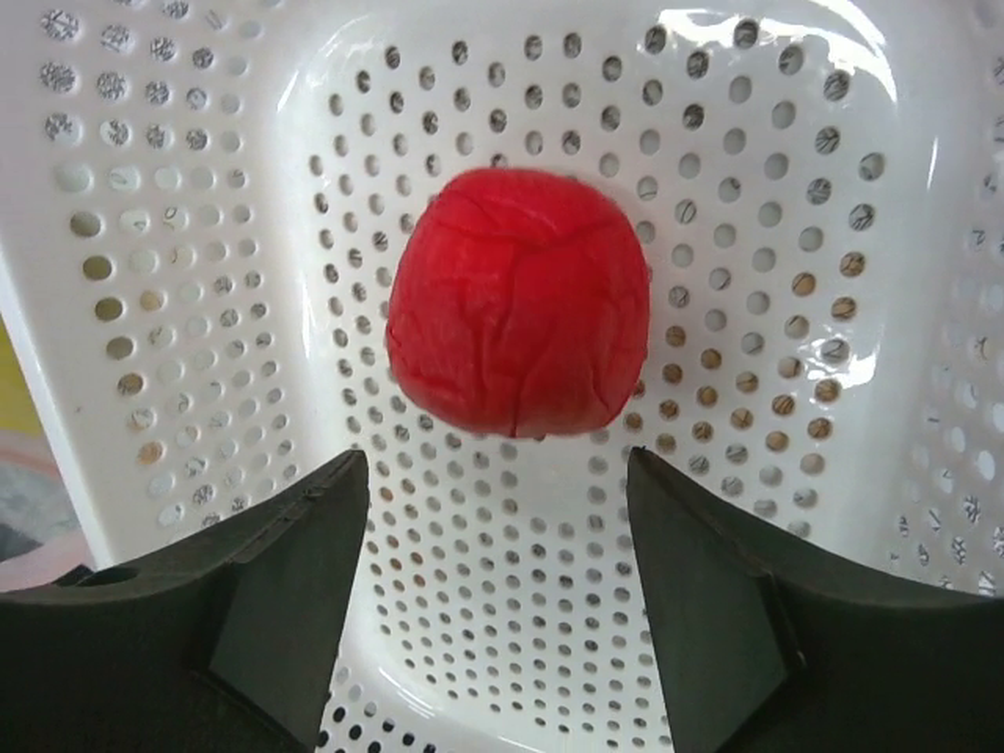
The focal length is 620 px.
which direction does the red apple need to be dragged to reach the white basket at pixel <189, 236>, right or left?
left
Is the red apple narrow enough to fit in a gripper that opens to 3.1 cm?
nope
